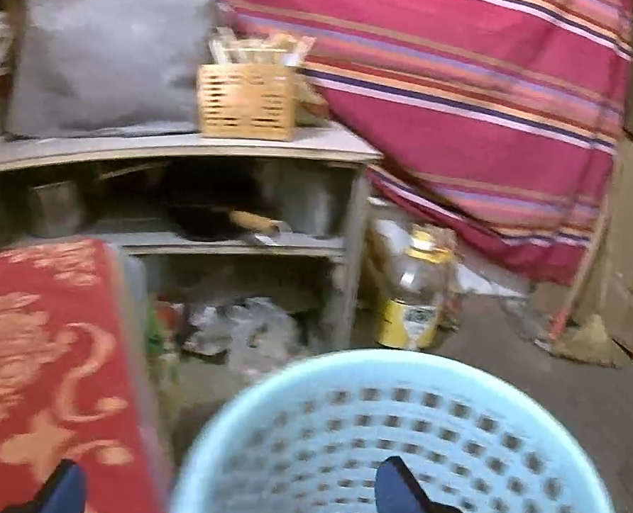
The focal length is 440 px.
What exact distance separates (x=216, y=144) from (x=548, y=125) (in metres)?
0.98

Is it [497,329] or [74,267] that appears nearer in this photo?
[74,267]

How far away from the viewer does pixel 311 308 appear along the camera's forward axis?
1.03 metres

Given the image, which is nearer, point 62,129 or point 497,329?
point 62,129

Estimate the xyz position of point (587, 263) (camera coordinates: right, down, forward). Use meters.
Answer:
(0.903, -0.026, 1.250)

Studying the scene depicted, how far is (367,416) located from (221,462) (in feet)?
0.44

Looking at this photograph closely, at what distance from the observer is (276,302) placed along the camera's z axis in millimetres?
1018

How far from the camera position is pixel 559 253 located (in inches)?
53.03

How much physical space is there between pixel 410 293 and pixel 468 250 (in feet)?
1.37

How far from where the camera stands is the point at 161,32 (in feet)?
2.20

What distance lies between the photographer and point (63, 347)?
0.28 meters

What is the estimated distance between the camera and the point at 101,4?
646 millimetres

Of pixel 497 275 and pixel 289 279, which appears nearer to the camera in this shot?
pixel 289 279

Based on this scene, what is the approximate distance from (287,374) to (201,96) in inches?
22.83

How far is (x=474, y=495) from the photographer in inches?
11.35

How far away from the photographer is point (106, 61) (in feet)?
2.23

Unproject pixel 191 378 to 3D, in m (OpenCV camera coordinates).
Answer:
(-0.286, 0.280, 0.947)
